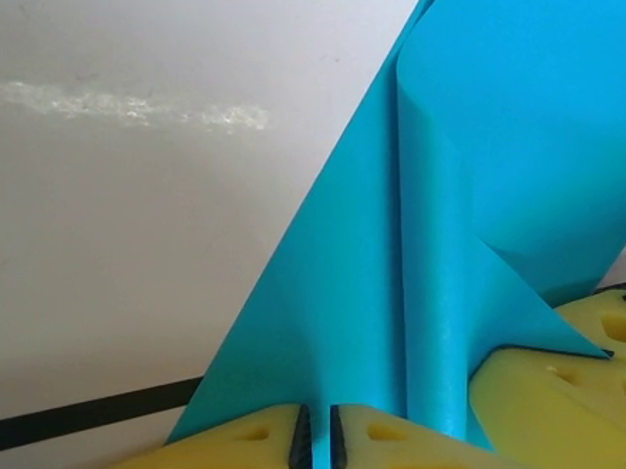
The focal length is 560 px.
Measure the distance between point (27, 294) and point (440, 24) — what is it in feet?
0.236

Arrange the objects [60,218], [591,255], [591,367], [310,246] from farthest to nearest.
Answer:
[591,255] → [591,367] → [310,246] → [60,218]

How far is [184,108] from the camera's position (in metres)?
0.068

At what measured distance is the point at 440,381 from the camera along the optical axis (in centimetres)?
10.1

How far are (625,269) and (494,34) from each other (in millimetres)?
104

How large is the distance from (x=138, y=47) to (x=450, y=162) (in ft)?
0.167

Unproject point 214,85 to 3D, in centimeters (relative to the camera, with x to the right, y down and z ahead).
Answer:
(-1.2, -1.8, 6.9)

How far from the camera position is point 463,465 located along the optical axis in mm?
70

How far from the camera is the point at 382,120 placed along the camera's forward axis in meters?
0.088

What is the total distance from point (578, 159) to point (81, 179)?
107 mm

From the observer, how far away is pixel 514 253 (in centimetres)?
12.2

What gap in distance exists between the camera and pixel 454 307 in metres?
0.098

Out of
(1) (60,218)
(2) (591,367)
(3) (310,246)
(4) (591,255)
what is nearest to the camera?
(1) (60,218)

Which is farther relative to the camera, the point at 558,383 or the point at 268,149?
the point at 558,383

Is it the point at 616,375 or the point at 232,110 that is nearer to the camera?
the point at 232,110

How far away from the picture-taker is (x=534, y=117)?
112 mm

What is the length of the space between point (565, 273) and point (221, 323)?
0.096m

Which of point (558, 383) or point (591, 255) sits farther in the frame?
point (591, 255)

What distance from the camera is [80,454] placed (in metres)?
0.070

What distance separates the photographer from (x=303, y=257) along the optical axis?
0.284 ft

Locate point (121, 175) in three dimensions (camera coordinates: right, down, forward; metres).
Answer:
(-0.022, -0.007, 0.065)

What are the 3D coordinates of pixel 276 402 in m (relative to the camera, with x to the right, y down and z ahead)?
(-0.006, 0.027, 0.090)
